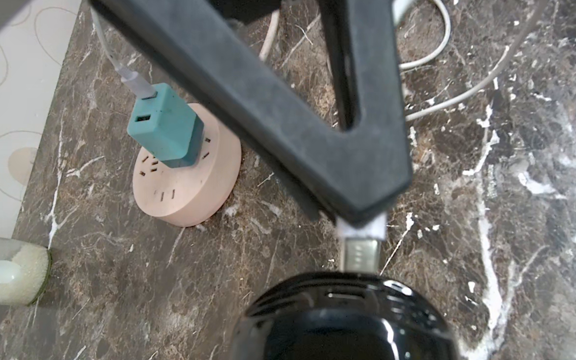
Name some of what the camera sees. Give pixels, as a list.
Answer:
- cable plug (360, 249)

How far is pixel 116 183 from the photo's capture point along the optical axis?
15.66 inches

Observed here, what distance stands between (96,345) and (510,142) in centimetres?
37.6

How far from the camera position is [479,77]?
0.214 meters

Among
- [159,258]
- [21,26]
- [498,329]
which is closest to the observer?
[498,329]

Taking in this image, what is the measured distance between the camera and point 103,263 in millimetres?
360

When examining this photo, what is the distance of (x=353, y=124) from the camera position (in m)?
0.065

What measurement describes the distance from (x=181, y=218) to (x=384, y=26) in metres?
0.261

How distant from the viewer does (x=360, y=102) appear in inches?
2.53

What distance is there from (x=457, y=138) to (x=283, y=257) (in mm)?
145

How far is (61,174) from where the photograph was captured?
1.541 feet

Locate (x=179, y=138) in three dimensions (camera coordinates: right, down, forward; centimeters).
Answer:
(-7.7, -2.7, 26.5)

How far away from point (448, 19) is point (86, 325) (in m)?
0.404

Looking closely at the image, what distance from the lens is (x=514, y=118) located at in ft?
0.628

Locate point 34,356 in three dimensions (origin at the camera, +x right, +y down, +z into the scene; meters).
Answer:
(-0.253, 0.170, 0.366)

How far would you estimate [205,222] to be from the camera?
0.997 ft

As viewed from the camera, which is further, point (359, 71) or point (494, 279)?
point (494, 279)

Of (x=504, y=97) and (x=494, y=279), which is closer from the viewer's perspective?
(x=494, y=279)
